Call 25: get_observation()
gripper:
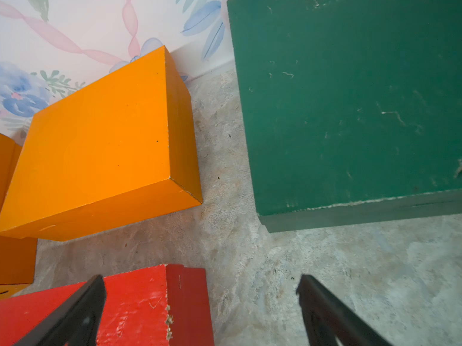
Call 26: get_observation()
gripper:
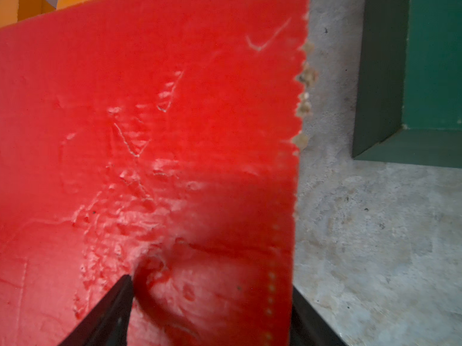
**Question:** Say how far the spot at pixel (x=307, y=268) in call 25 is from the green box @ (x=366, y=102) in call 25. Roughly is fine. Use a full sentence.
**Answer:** The real-world distance between the spot at pixel (x=307, y=268) in call 25 and the green box @ (x=366, y=102) in call 25 is approximately 19 centimetres.

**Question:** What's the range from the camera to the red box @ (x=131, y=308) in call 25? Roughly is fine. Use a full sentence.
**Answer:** Relative to the camera, the red box @ (x=131, y=308) in call 25 sits at a depth of 19 centimetres.

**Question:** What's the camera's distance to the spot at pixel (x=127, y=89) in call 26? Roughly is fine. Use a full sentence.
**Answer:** Looking through the camera, the spot at pixel (x=127, y=89) in call 26 is about 8 centimetres away.

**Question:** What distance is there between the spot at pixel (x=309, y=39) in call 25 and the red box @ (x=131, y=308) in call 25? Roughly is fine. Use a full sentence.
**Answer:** The straight-line distance between the spot at pixel (x=309, y=39) in call 25 and the red box @ (x=131, y=308) in call 25 is 35 centimetres.

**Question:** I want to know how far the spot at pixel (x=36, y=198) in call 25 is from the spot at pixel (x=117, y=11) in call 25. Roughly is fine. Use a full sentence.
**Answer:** From the spot at pixel (x=36, y=198) in call 25 to the spot at pixel (x=117, y=11) in call 25 it is 34 centimetres.

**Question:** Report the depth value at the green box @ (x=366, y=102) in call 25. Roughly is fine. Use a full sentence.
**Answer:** From the lens, the green box @ (x=366, y=102) in call 25 is about 21 centimetres away.

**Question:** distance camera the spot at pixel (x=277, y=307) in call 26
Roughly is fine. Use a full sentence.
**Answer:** The distance from the camera to the spot at pixel (x=277, y=307) in call 26 is 8 centimetres.

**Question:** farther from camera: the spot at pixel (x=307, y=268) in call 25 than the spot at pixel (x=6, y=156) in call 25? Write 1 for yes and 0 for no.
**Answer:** 0

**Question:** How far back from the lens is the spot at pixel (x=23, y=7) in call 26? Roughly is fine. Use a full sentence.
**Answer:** The spot at pixel (x=23, y=7) in call 26 is at a depth of 34 centimetres.

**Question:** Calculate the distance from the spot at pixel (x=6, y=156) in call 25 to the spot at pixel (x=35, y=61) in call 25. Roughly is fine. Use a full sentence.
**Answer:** The straight-line distance between the spot at pixel (x=6, y=156) in call 25 and the spot at pixel (x=35, y=61) in call 25 is 23 centimetres.

